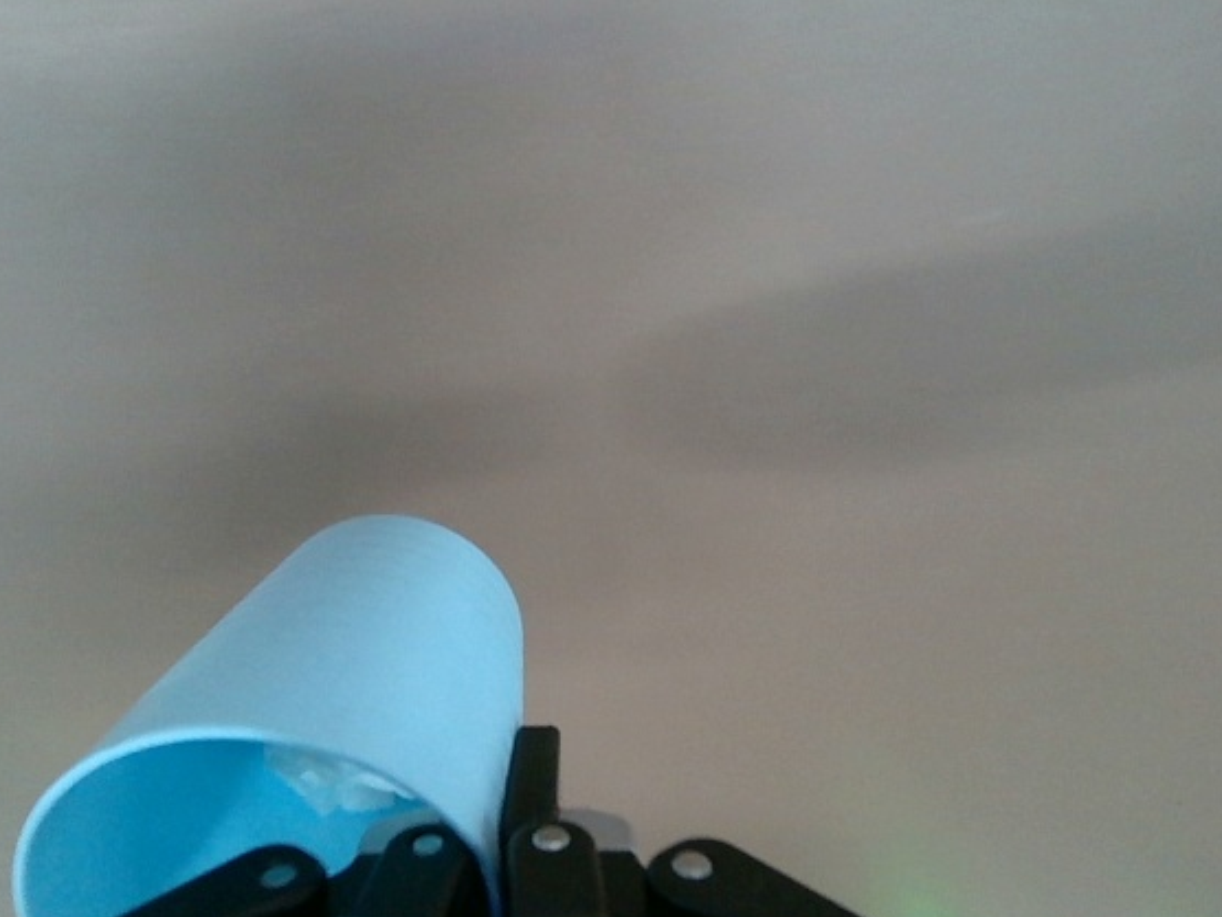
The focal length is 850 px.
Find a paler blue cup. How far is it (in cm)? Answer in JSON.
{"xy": [350, 700], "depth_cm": 12.7}
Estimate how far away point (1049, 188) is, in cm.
25.3
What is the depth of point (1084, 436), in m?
0.296
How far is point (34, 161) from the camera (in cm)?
26.5
